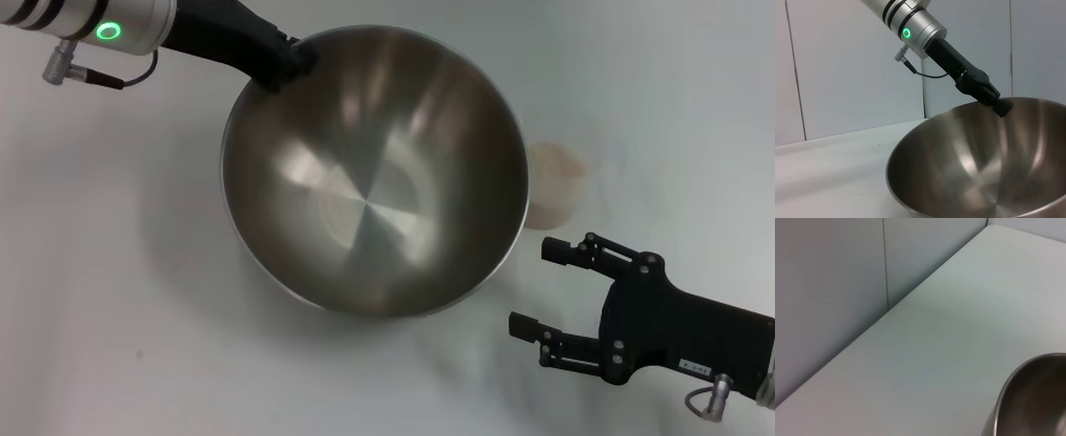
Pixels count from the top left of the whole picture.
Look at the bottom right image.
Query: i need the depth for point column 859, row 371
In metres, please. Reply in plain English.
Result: The depth at point column 859, row 371 is 0.365 m.
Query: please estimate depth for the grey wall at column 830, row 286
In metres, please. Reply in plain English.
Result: The distance between the lens and the grey wall at column 830, row 286 is 0.330 m.
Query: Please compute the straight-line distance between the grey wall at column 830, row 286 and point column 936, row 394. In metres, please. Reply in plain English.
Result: The distance separating the grey wall at column 830, row 286 and point column 936, row 394 is roughly 0.183 m.
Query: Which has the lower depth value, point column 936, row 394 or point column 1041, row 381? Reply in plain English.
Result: Of point column 1041, row 381 and point column 936, row 394, the one nearer the lens is point column 1041, row 381.
